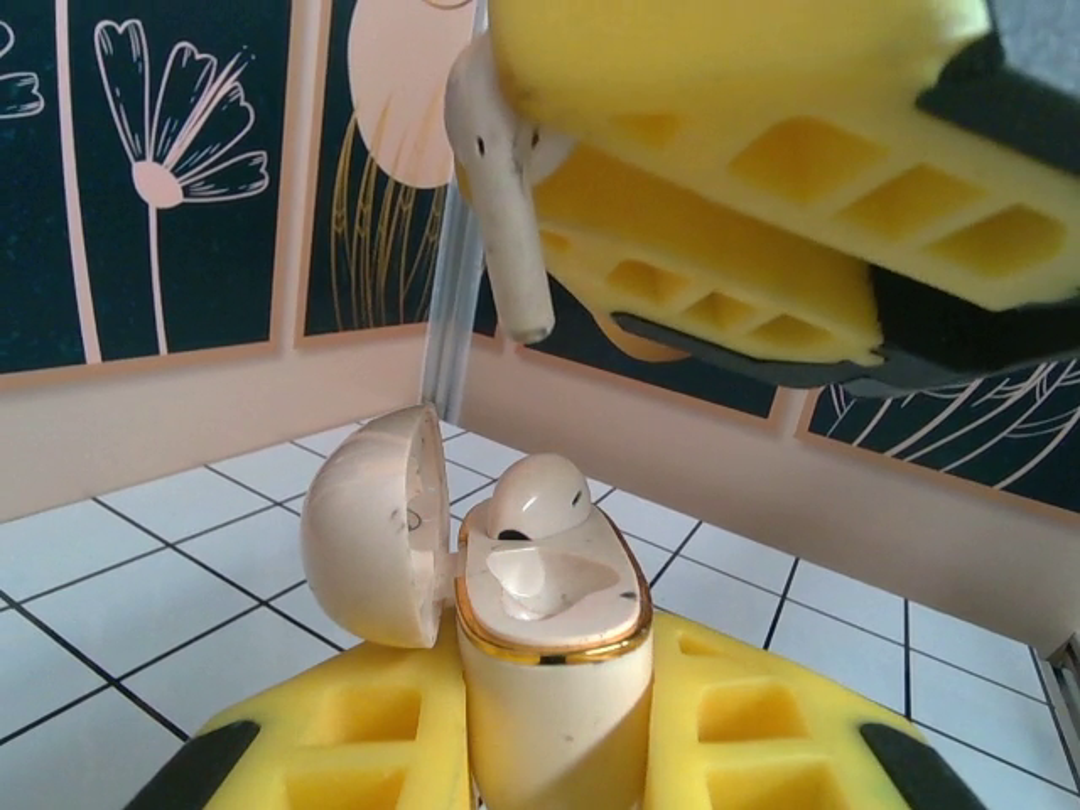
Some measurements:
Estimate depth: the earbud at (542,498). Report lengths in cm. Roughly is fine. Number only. 9
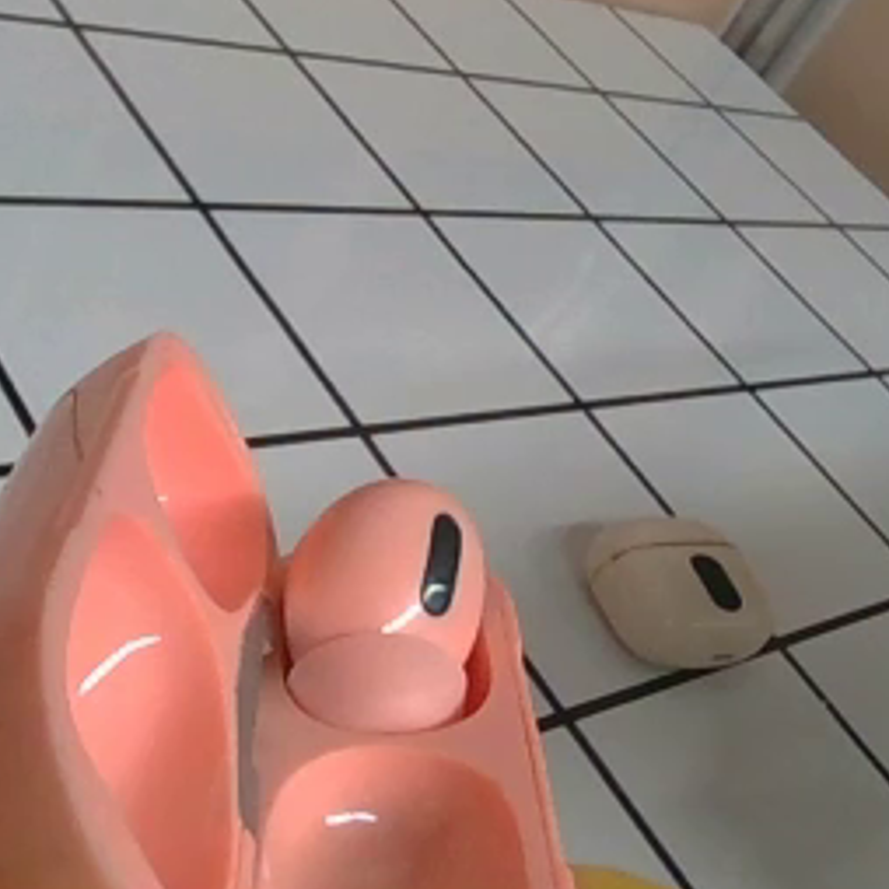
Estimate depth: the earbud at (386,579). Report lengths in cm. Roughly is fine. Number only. 10
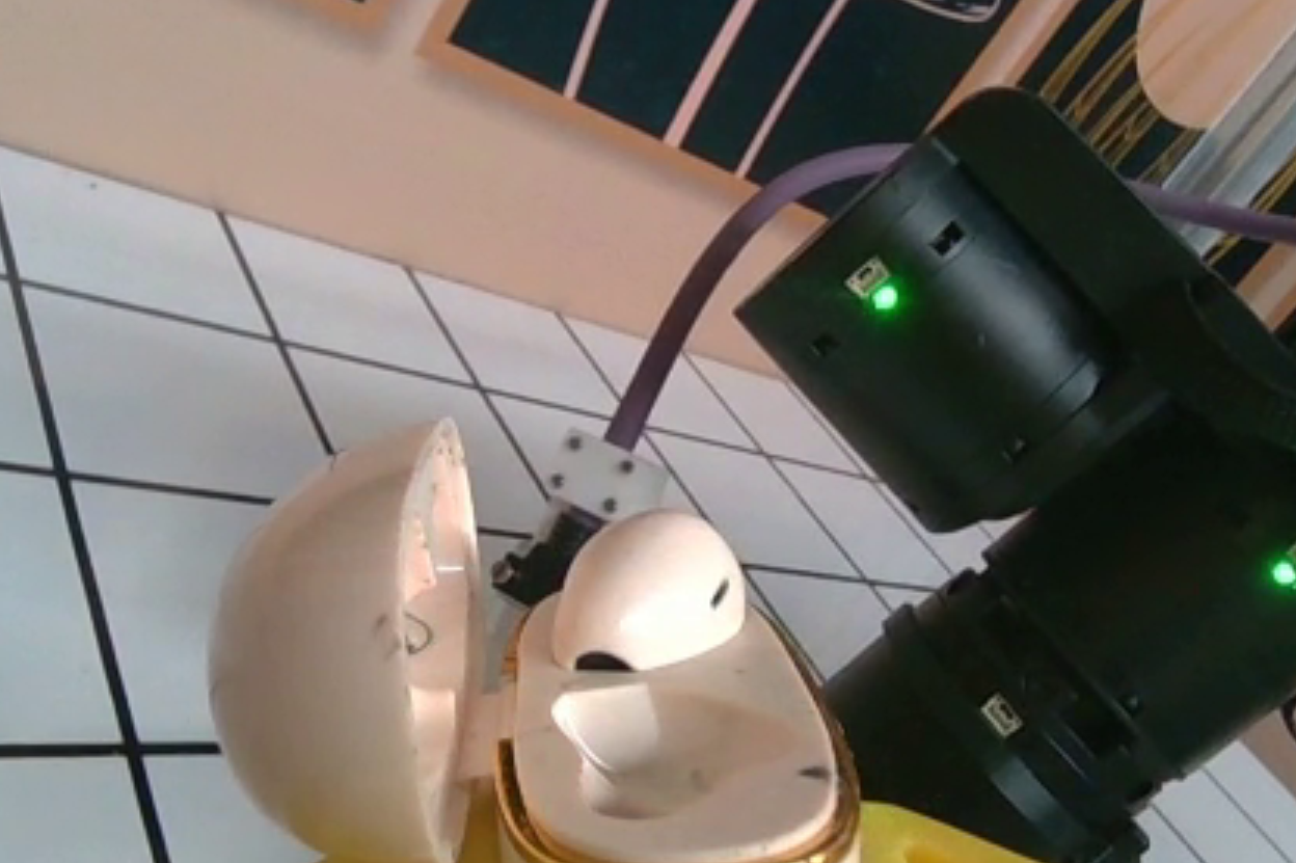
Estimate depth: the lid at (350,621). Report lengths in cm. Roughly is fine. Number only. 7
